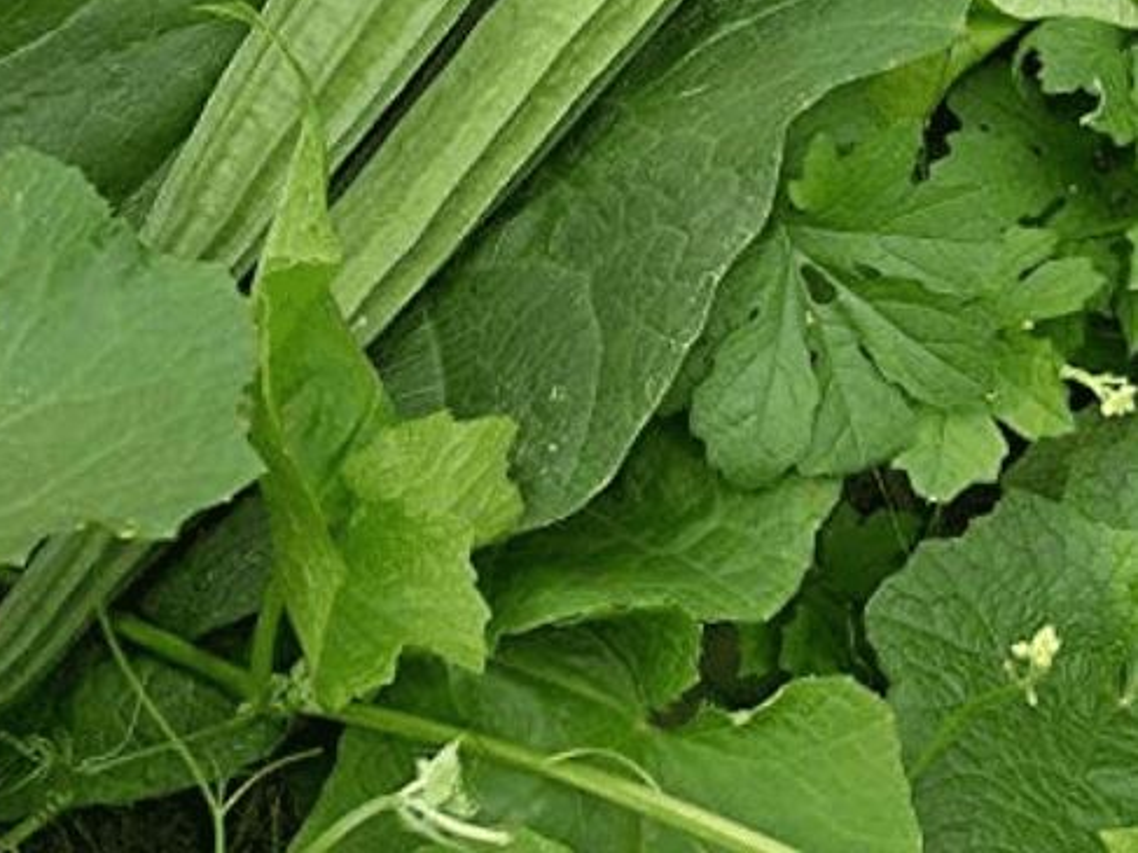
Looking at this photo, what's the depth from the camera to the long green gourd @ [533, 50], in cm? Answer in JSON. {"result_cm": 116.4}
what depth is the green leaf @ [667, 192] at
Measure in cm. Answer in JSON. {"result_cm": 114.8}
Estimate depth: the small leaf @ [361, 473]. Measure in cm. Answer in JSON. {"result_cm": 106.9}
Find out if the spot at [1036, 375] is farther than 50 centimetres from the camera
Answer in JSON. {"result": true}
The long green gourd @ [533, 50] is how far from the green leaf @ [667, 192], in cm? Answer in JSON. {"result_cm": 5.2}
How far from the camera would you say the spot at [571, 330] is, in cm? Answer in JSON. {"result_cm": 114.8}
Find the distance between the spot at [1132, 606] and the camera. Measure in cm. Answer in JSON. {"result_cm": 114.9}
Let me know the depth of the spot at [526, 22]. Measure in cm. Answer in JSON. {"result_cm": 116.9}
